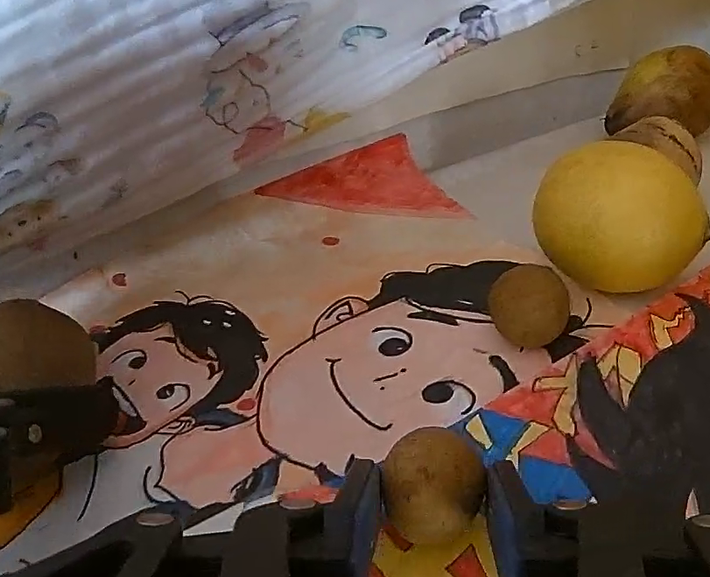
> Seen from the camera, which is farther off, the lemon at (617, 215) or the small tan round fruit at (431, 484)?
the lemon
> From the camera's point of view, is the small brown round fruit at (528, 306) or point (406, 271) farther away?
point (406, 271)
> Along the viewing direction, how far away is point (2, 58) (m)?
~0.182 m
